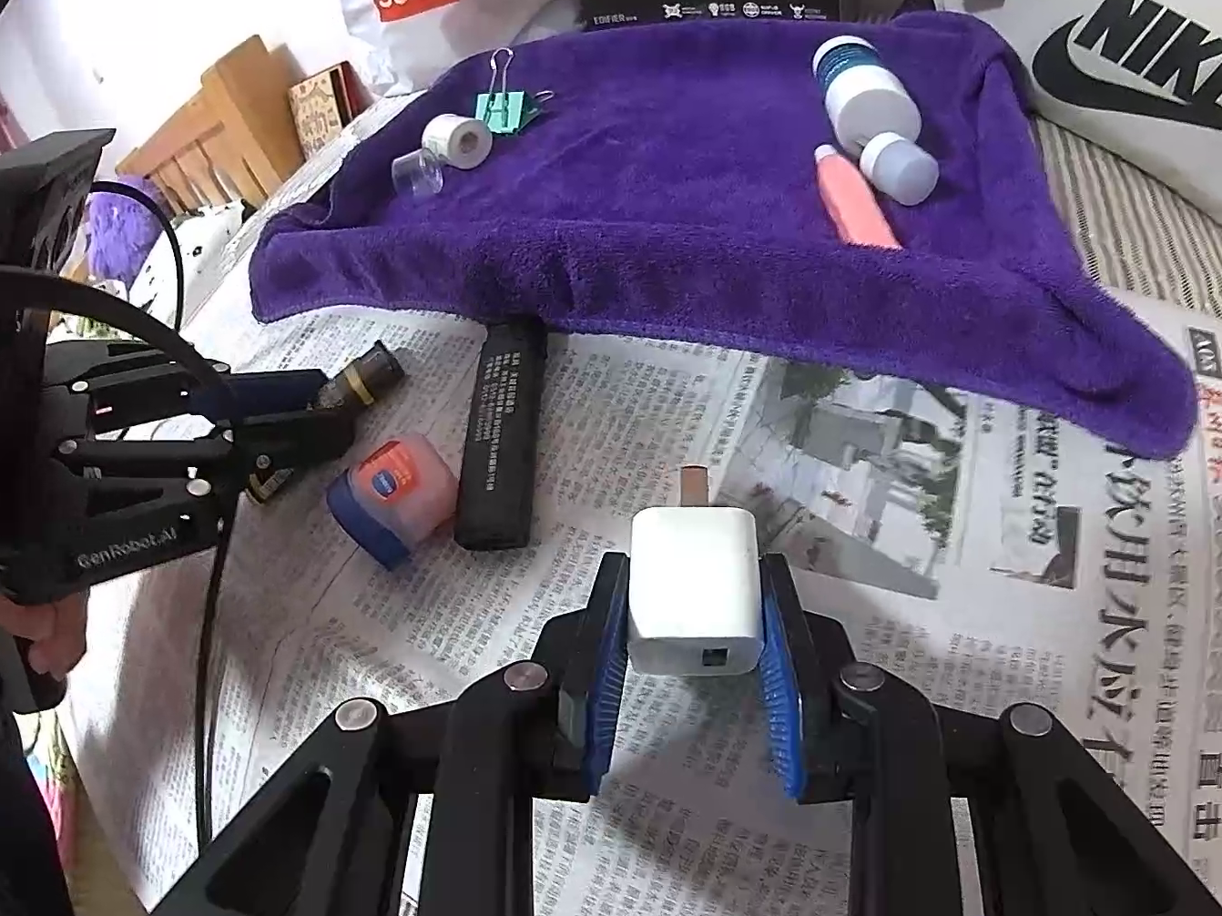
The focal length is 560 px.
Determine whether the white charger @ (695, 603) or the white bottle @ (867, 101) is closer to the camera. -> the white charger
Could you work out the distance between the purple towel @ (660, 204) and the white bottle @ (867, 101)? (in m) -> roughly 0.09 m
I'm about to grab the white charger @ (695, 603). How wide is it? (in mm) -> roughly 25 mm
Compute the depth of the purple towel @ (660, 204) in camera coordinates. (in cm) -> roughly 21 cm
